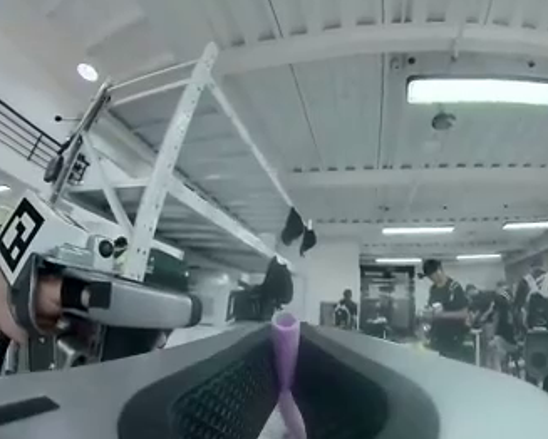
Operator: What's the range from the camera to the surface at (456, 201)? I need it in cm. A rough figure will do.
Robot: about 344 cm
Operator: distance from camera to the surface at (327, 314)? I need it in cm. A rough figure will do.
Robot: about 502 cm
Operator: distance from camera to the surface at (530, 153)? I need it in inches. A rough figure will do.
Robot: about 82 in
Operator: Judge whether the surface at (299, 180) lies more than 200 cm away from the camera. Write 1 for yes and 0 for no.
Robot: 1
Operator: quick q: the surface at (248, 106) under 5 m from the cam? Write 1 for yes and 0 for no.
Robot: 1
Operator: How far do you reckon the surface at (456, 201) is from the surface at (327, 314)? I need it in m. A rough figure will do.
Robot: about 3.26 m
